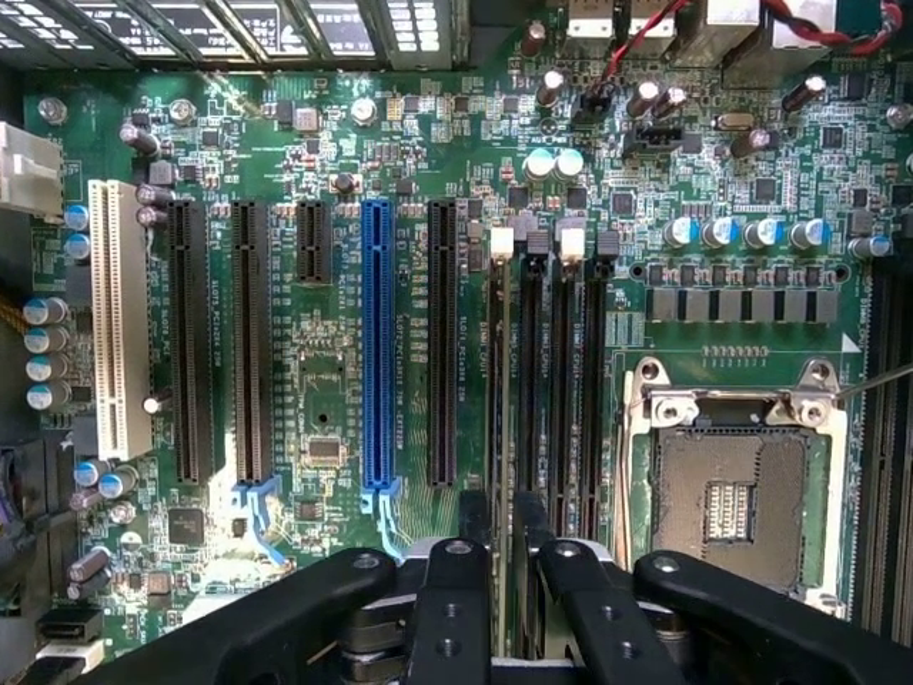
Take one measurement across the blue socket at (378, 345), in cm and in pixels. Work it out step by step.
Real size ≈ 9.0 cm
Endpoints: (378, 199), (378, 491)
Apparent size = 491 - 199 = 292 px
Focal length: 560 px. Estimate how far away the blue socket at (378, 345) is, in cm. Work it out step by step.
Depth = focal length · real size / apparent size = 560 · 9.0 / 292 = 17.3 cm
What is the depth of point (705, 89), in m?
0.176
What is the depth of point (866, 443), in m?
0.184
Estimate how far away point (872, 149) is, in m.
0.177
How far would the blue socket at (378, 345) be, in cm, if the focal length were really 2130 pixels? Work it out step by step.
Depth = focal length · real size / apparent size = 2130 · 9.0 / 292 = 65.7 cm
